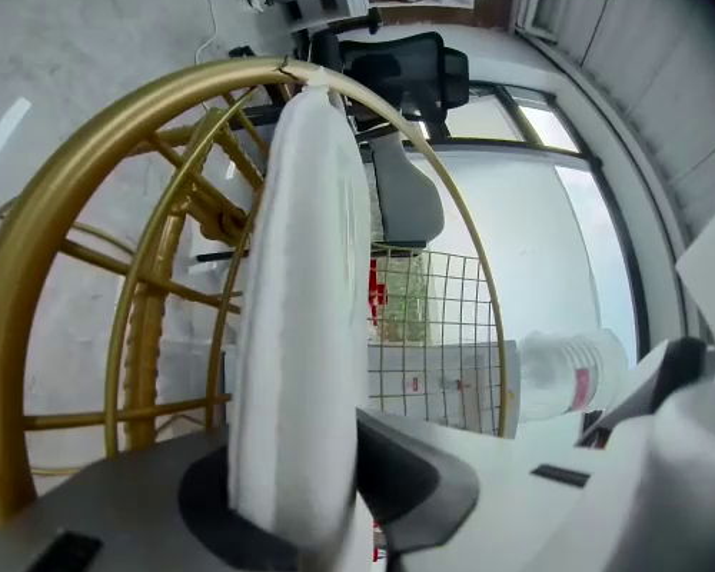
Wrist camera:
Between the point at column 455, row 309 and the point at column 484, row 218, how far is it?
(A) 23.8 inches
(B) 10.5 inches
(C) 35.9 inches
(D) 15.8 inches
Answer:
(A) 23.8 inches
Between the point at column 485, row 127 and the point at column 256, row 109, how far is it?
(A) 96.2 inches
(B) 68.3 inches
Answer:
(B) 68.3 inches
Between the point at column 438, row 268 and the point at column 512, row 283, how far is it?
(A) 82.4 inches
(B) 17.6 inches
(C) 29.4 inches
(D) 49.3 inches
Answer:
(B) 17.6 inches
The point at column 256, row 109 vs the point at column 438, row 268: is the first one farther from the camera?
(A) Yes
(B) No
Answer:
(B) No
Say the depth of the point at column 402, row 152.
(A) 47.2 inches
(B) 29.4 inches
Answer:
(B) 29.4 inches
